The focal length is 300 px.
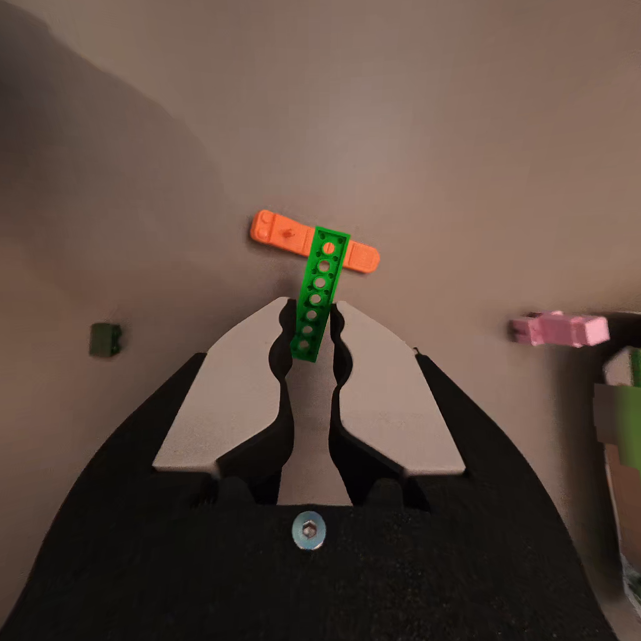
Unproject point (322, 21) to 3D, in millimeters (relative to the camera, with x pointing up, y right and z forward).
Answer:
(158, 1, 160)

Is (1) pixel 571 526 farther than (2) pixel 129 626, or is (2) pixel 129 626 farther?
(1) pixel 571 526

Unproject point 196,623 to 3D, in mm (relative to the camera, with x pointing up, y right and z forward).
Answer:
(-41, -17, 39)

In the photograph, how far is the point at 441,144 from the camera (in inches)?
7.05

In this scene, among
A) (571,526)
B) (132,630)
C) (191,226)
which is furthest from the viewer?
(571,526)

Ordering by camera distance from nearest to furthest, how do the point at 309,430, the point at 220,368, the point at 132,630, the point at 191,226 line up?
the point at 132,630 < the point at 220,368 < the point at 191,226 < the point at 309,430

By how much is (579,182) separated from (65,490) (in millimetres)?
362

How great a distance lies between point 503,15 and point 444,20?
0.123 ft

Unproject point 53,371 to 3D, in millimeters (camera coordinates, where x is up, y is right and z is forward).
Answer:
(-27, -140, 151)

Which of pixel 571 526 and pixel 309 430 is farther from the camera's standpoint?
pixel 571 526

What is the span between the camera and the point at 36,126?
0.14 meters

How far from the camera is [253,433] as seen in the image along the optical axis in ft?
0.22

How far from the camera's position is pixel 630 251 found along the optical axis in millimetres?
212

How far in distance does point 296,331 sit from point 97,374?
0.368ft

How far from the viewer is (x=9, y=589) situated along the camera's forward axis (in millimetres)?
158

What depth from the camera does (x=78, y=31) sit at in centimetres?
13.9

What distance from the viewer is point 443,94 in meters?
0.18

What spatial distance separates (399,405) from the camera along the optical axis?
0.253 feet

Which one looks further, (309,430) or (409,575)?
(309,430)

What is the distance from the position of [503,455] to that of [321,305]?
0.302 ft

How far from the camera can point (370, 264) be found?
172 millimetres

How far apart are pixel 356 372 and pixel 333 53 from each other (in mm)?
176
